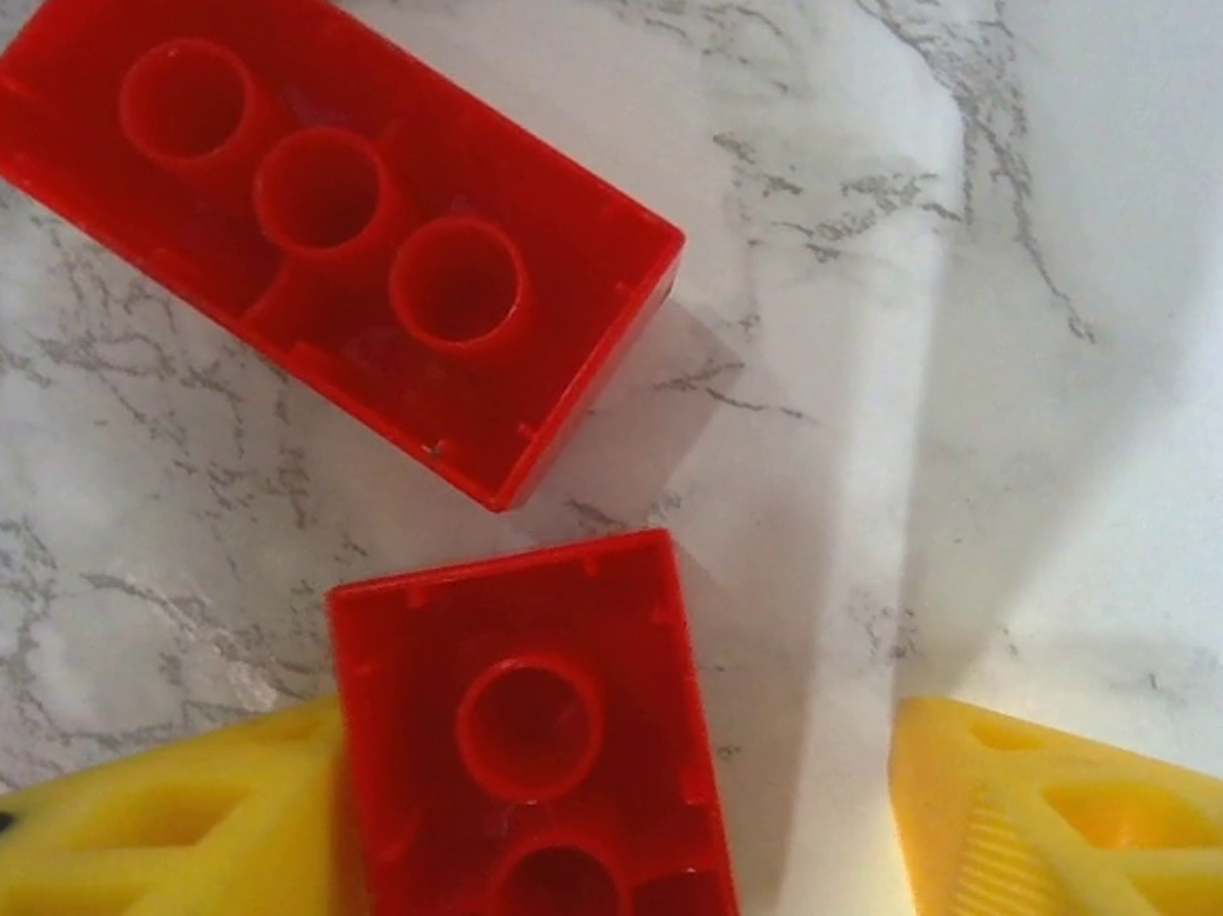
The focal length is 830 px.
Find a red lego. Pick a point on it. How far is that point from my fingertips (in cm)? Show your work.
Where the fingertips would meet: pixel (651, 737), depth ≈ 9.3 cm
Red lego: pixel (428, 264), depth ≈ 8.0 cm
Forward = object depth - fingertip depth = 8.0 - 9.3 = -1.3 cm
Right of the fingertips ≈ -2.2 cm
Down from the fingertips ≈ -5.1 cm
Total distance = sqrt(forward^2 + right^2 + down^2) = sqrt((-1.3)^2 + (-2.2)^2 + (-5.1)^2) = 5.7 cm
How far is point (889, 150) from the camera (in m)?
0.104
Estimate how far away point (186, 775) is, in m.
0.071
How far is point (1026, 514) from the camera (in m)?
0.100
